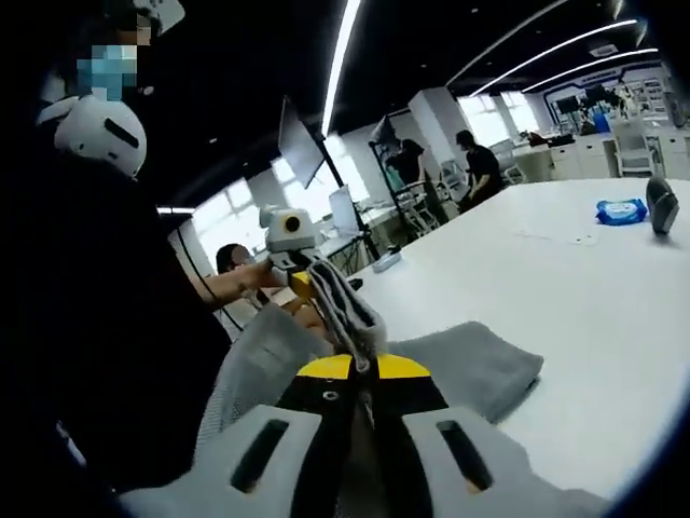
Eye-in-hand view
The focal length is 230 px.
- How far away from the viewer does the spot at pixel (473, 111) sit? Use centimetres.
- approximately 444.4 cm
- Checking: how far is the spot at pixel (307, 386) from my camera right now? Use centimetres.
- approximately 7.3 cm
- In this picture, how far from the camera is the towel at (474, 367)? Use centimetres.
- approximately 27.2 cm
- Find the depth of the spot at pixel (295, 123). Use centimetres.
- approximately 88.9 cm
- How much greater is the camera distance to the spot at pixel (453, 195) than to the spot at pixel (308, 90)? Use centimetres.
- approximately 103.5 cm
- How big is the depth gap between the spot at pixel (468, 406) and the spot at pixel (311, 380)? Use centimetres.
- approximately 14.0 cm
